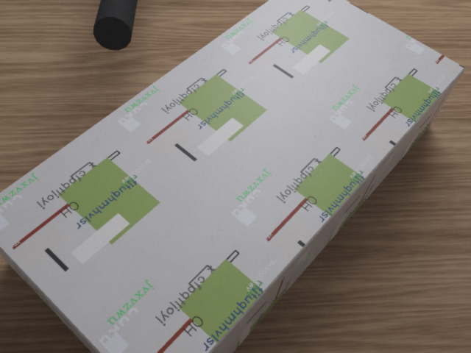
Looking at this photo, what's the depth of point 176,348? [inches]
Estimated at 7.9 inches.
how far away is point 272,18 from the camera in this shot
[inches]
12.4 inches, roughly.
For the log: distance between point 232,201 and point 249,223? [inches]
Best guess: 0.6 inches.
